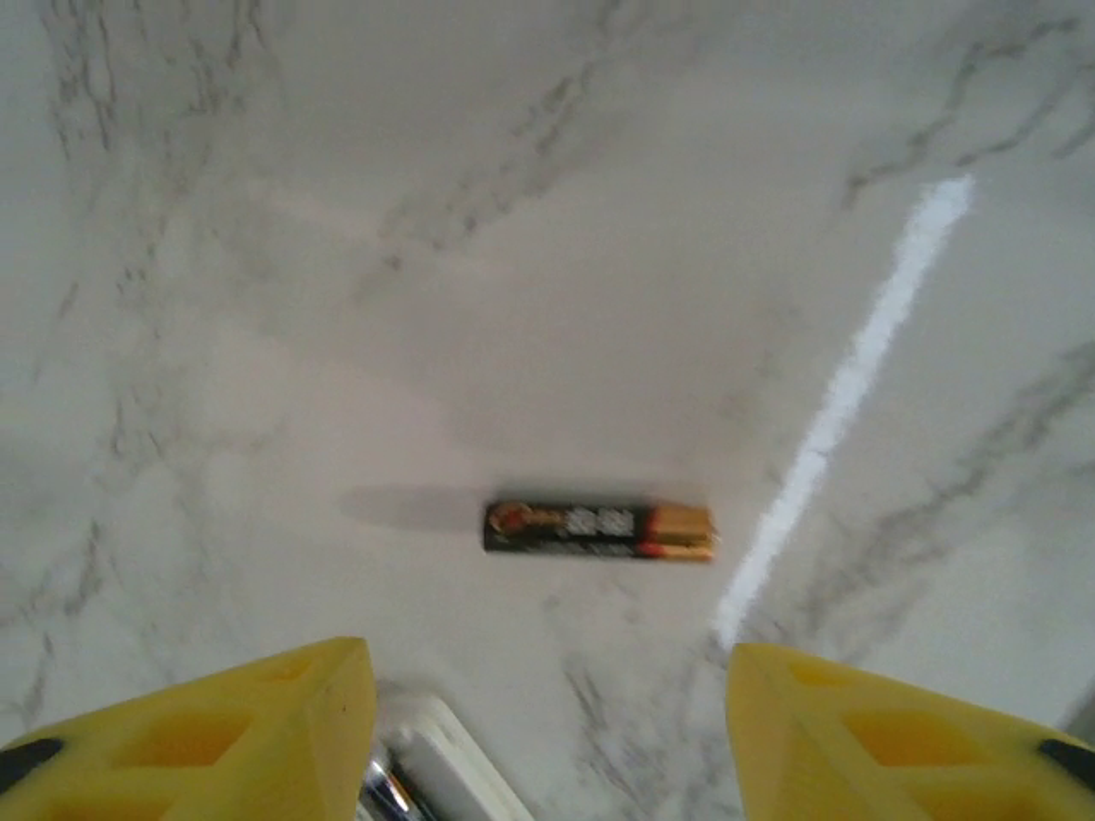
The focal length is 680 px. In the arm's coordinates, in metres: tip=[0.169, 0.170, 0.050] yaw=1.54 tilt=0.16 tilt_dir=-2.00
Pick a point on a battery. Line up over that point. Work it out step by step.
Battery: at (519, 525)
Spot straight below the gripper: (579, 547)
Offset right in the picture ≈ -0.012 m
Offset up in the picture ≈ 0.004 m
Picture right, in the arm's axes = (cos(yaw), sin(yaw)) = (cos(1.54), sin(1.54)) = (0.031, 1.000)
Picture up, in the arm's axes = (-sin(yaw), cos(yaw)) = (-1.000, 0.031)
Move = offset right × picture right + offset up × picture up = -0.012 × (0.031, 1.000) + 0.004 × (-1.000, 0.031) = (-0.004, -0.012) m
Goal = tip + move = (0.169, 0.170) + (-0.004, -0.012) = (0.165, 0.158) m
Length of the move = √((-0.004)² + (-0.012)²) = 0.013 m
Lined up to begin with (within 0.02 m)? 0.013 < 0.02, so yes
